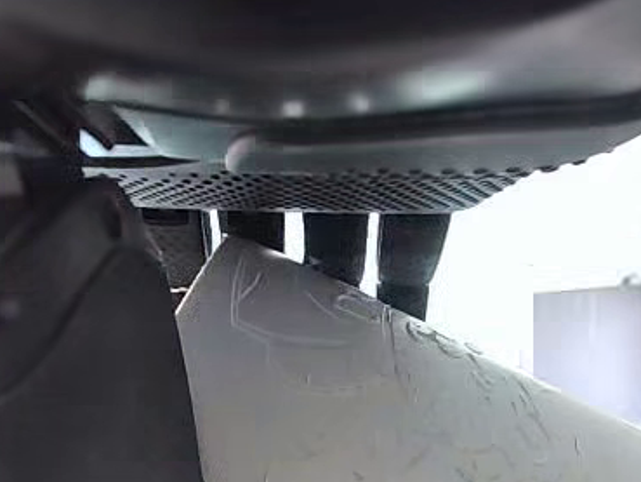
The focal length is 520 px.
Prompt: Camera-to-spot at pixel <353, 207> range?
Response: 9cm

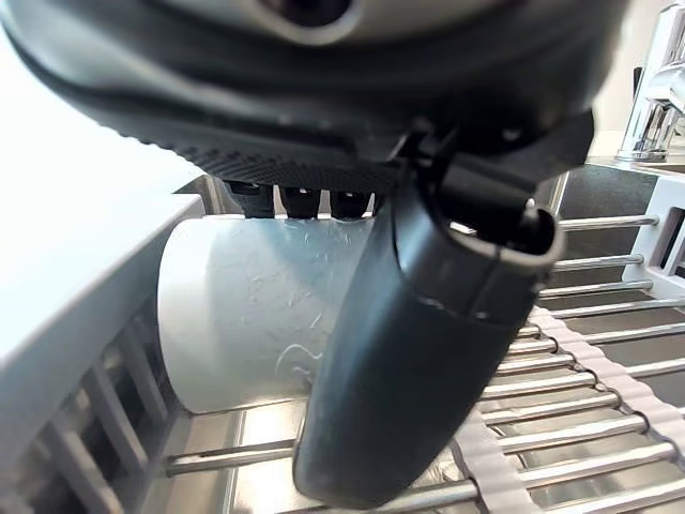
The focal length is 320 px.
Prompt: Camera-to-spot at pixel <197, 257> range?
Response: 10cm

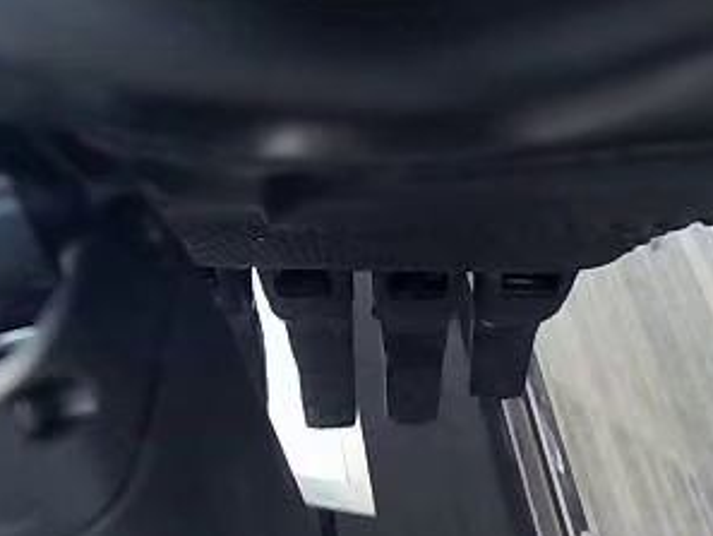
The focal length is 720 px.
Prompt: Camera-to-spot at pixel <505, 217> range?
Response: 7cm

